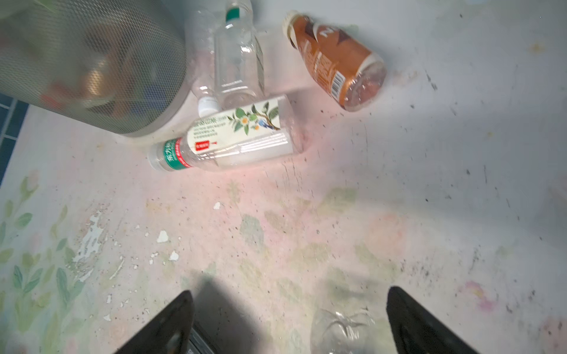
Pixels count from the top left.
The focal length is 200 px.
Moving the brown plastic bottle near (345, 68) over to the green label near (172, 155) requires a horizontal shift in the frame to the left.
The brown plastic bottle near (345, 68), compared to the white bottle near (239, 58), appears on the right side in the image.
The green label is the target; the vertical direction the brown plastic bottle near (345, 68) needs to travel in the image is down.
the on-screen vertical direction for getting the white bottle near (239, 58) to the green label is down
